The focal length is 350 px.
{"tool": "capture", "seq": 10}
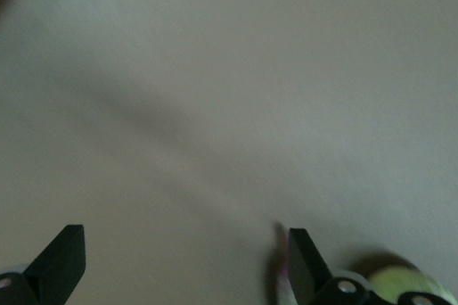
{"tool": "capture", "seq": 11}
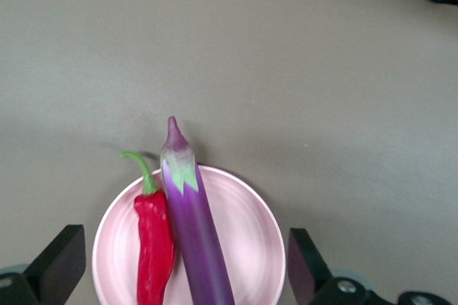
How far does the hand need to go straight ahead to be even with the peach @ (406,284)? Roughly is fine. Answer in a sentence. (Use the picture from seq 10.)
For the fingertips to be even with the peach @ (406,284), the arm must advance 94 mm.

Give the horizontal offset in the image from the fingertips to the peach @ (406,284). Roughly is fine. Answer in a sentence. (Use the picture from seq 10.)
Lining my fingers up with the peach @ (406,284) takes a sideways move of 163 mm to the right.

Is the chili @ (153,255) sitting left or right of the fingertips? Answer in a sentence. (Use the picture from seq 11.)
The lateral correction needed for the chili @ (153,255) is to the left.

